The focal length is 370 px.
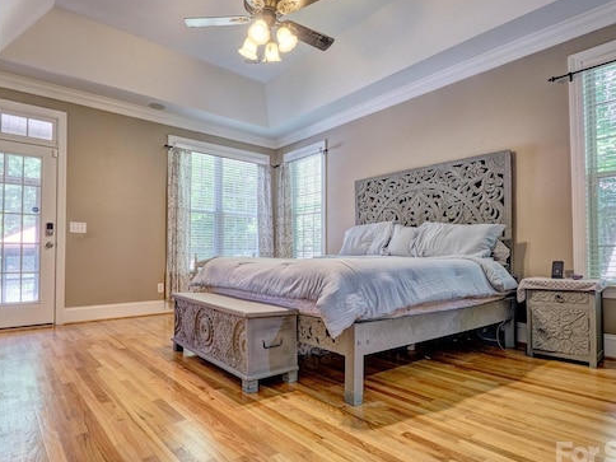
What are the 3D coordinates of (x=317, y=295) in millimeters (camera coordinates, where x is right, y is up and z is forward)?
(47, -364, 2031)

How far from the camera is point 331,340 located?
2050mm

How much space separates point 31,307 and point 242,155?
11.0 feet

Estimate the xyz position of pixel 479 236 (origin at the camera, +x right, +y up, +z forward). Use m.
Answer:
(1.47, -0.05, 3.30)

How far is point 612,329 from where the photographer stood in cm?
288

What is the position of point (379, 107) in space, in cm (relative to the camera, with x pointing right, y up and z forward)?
(84, 147, 450)

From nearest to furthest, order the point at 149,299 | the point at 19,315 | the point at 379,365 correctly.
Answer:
1. the point at 379,365
2. the point at 19,315
3. the point at 149,299

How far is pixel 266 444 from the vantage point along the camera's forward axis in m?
1.47

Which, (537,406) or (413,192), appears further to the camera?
(413,192)

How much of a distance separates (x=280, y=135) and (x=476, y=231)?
345 centimetres

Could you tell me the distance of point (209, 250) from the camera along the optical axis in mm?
5161

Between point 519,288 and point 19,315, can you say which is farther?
point 19,315

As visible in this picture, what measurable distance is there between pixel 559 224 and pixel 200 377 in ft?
9.95

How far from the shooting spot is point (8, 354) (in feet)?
8.62

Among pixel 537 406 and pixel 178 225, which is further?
pixel 178 225

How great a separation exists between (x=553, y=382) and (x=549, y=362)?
0.51 metres

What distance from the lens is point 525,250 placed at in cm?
334

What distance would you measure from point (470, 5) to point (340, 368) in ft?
10.2

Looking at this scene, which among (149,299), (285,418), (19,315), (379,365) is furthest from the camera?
(149,299)

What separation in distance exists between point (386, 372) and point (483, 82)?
9.42 ft

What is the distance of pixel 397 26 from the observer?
367 centimetres

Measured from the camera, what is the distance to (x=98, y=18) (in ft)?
11.9

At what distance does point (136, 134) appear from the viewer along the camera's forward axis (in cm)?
451
